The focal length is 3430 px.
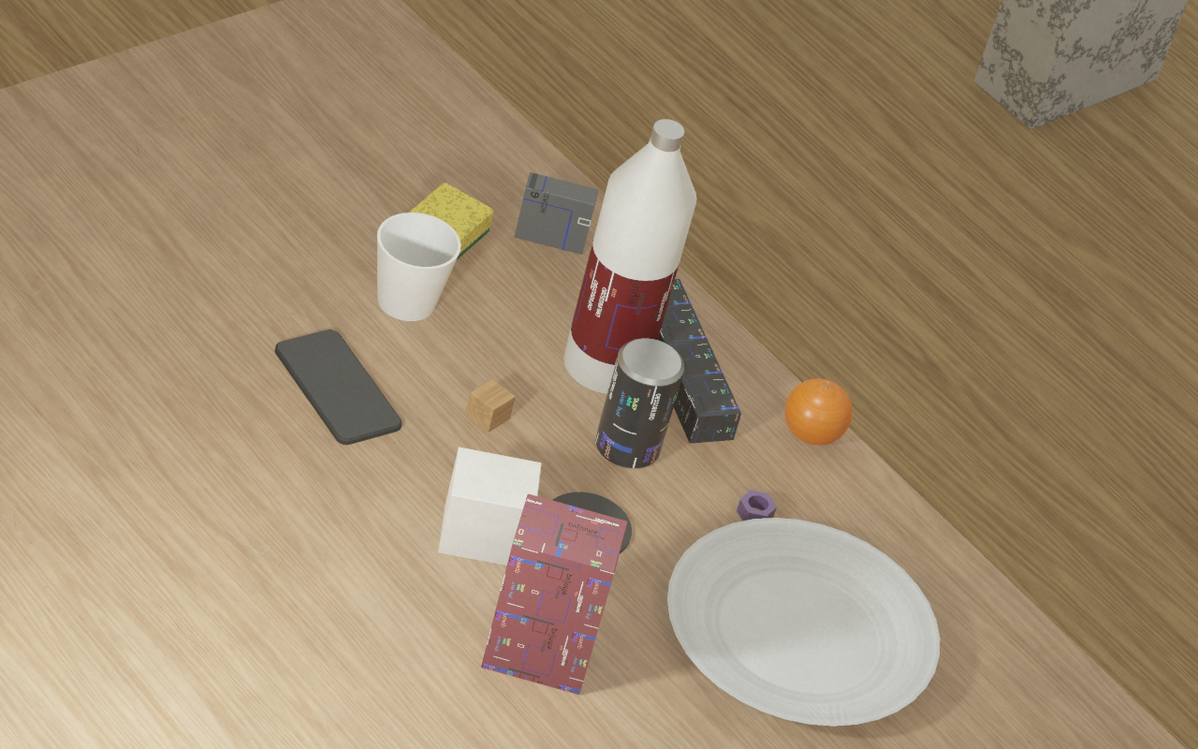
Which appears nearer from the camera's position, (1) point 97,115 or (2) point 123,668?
(2) point 123,668

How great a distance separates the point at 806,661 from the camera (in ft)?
10.60

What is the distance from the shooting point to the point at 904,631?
128.88 inches

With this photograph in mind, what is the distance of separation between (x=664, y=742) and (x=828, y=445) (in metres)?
0.46

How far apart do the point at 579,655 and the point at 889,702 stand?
11.92 inches

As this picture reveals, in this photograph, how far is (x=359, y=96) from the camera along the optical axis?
12.217 ft

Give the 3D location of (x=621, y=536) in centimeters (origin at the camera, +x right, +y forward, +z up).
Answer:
(2.1, 307.2, -14.5)

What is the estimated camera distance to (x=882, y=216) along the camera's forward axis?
17.076ft

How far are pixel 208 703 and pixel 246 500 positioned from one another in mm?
260

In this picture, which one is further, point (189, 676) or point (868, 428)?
point (868, 428)

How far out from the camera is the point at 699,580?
10.719ft

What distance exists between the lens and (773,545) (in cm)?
332.3

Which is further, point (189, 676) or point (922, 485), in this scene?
point (922, 485)

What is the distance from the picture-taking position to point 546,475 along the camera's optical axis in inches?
131.95

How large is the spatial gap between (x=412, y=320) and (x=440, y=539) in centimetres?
31.1

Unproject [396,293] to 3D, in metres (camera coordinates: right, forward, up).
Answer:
(-0.204, 3.447, 0.081)

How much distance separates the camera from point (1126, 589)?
471.2 cm

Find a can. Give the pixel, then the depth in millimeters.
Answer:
(639, 403), 3316 millimeters
